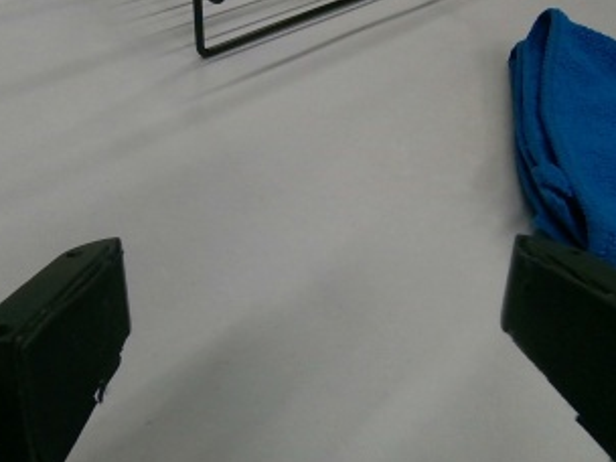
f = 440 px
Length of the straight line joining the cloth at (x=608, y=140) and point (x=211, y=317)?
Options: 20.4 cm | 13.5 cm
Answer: 20.4 cm
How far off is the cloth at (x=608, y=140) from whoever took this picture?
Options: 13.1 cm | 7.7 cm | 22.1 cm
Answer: 22.1 cm
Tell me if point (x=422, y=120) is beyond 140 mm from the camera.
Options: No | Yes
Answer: Yes
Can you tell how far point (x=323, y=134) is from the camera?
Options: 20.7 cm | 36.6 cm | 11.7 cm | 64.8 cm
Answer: 20.7 cm
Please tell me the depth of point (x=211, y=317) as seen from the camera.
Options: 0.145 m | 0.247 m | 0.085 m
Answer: 0.145 m
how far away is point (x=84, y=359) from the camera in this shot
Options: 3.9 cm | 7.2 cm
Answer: 7.2 cm
